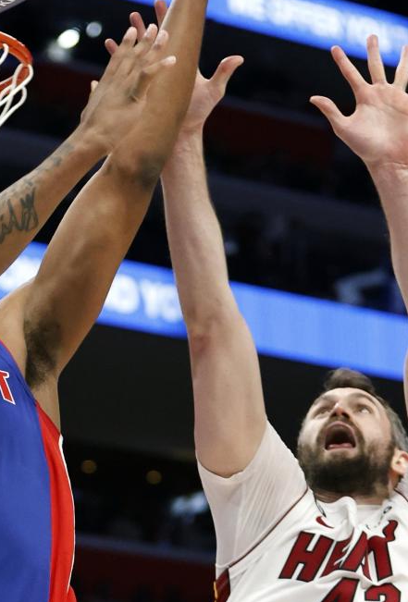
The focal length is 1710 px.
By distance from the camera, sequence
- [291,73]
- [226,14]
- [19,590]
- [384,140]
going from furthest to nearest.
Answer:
1. [291,73]
2. [226,14]
3. [384,140]
4. [19,590]

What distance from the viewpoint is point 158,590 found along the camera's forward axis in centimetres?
1681

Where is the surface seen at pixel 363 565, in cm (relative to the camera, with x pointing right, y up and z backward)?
(35, -58, -373)

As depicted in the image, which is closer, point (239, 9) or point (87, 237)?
point (87, 237)

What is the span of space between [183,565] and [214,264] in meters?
13.4

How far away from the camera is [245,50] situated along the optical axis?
1830cm

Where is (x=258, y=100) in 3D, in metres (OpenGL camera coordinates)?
(0.59, 2.19, -18.81)

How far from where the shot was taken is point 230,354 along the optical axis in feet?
12.7

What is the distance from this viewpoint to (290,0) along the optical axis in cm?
1704

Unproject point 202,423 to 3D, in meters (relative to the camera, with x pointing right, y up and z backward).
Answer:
(0.00, -0.28, -3.87)

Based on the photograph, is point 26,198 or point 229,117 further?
point 229,117

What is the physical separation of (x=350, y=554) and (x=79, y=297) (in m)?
0.83

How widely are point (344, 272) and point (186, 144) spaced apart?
462 inches

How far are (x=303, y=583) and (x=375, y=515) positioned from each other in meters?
0.27

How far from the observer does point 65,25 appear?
1684cm

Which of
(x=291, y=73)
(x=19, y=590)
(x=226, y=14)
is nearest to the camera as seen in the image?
(x=19, y=590)

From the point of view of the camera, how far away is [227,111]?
19.7 metres

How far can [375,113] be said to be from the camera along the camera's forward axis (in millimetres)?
3997

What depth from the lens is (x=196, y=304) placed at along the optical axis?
3895 millimetres

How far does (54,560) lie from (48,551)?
0.11 ft

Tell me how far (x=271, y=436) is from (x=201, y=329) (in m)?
0.29

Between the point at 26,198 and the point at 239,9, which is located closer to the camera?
the point at 26,198

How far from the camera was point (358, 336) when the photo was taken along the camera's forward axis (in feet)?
48.4
